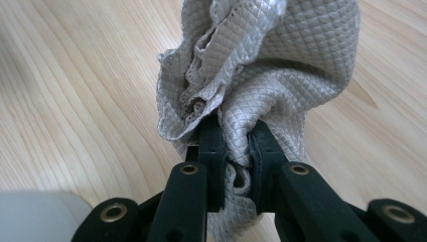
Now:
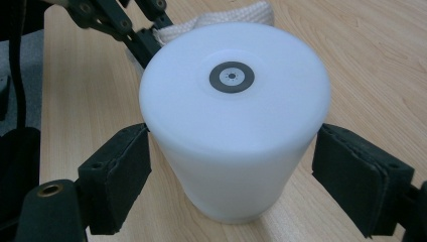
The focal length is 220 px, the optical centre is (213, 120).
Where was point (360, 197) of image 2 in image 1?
on the gripper
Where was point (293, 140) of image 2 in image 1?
out of view
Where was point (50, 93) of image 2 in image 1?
out of view
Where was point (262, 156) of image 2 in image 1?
out of view
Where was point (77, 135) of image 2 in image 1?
out of view
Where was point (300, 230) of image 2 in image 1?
out of view
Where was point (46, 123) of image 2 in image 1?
out of view
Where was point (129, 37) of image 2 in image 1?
moved
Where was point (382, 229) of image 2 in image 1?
on the gripper
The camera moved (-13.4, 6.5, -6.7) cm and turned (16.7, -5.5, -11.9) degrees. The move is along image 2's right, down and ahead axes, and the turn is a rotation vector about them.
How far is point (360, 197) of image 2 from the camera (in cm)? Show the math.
In image 1: it moves with the camera, so can't triangulate
Depth ≈ 6.9 cm
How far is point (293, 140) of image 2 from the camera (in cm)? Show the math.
In image 1: out of view, so can't triangulate
Depth ≈ 6.6 cm
